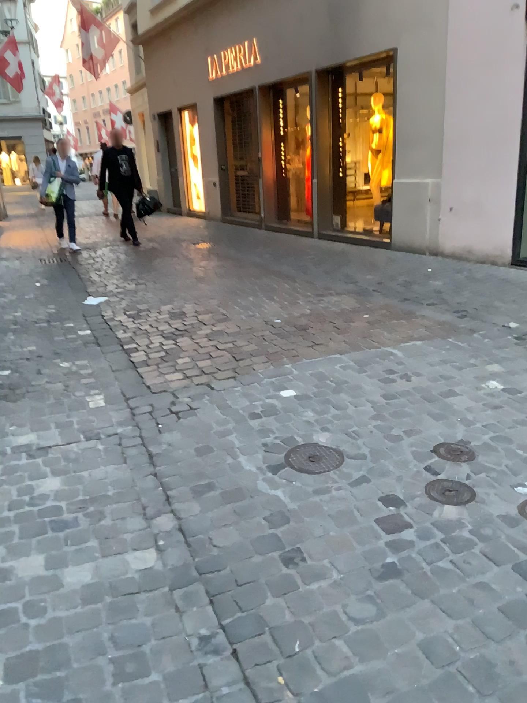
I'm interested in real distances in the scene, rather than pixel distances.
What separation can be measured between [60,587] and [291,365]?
2054mm

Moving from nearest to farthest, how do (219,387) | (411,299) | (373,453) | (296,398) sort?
(373,453) < (296,398) < (219,387) < (411,299)

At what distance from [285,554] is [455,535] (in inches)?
22.3

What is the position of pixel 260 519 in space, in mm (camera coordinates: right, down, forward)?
(-6, 632, 2109)

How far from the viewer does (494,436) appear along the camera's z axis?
2570mm

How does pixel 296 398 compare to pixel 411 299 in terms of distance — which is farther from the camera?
pixel 411 299

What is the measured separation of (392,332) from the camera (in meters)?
4.12

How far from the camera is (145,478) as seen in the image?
2.44m

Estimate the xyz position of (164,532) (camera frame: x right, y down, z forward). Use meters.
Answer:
(-0.35, 0.67, 2.07)

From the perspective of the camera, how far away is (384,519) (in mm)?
2047

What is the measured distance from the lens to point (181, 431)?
2842mm

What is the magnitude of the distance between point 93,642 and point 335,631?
2.18 feet

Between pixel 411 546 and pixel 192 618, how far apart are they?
731 millimetres

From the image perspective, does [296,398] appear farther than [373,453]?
Yes

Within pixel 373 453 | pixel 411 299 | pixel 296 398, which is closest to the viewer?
pixel 373 453

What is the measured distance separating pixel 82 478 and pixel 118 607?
0.80 metres

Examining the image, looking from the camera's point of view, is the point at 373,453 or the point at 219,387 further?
the point at 219,387

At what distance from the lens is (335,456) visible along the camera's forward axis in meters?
2.50

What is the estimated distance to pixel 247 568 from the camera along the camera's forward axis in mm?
1864

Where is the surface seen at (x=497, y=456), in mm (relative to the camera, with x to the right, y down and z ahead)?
(966, 461, 2408)

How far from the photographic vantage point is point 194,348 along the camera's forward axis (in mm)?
4020

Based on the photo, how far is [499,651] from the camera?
1.51 meters

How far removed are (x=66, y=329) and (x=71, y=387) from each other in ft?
4.51
